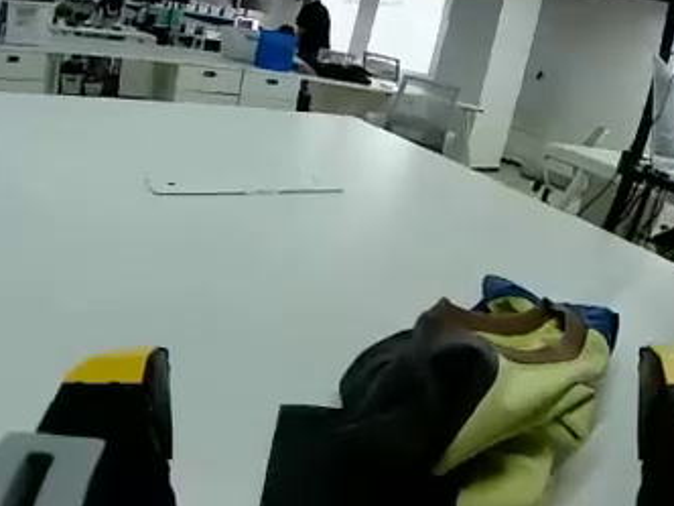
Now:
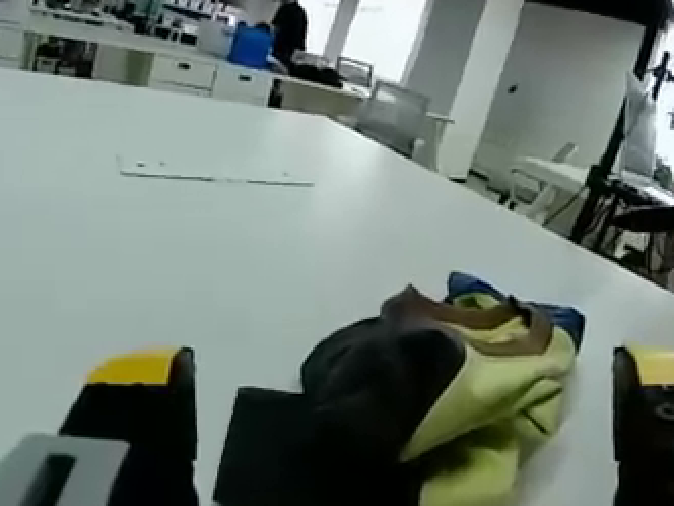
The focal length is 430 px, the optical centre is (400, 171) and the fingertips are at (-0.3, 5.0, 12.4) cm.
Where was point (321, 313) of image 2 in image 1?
[354, 323]
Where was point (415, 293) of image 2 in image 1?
[448, 305]
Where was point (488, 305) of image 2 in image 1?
[522, 309]
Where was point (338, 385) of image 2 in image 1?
[375, 400]
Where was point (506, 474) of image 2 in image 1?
[539, 480]
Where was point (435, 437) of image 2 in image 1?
[469, 449]
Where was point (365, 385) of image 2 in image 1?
[401, 400]
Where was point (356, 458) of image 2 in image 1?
[393, 471]
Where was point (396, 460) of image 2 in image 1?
[432, 473]
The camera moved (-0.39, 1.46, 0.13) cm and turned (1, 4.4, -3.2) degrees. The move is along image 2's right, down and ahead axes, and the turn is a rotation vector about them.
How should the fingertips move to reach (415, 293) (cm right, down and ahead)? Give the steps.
Match in image 1: (448, 305)
Lens distortion: too large to triangulate
Estimated depth ~ 25.3 cm
Right of the camera ~ 0.9 cm
Down from the camera ~ 7.4 cm
Offset = (right, down, depth) - fingertips = (0.9, 7.4, 25.3) - (-0.3, 5.0, 12.4) = (1.2, 2.4, 12.9) cm
Between the fingers? no
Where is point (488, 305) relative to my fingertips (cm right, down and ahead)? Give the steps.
Match in image 1: (522, 309)
Lens distortion: too large to triangulate
Estimated depth ~ 34.7 cm
Right of the camera ~ 7.5 cm
Down from the camera ~ 11.4 cm
Offset = (right, down, depth) - fingertips = (7.5, 11.4, 34.7) - (-0.3, 5.0, 12.4) = (7.8, 6.4, 22.3) cm
Between the fingers? no
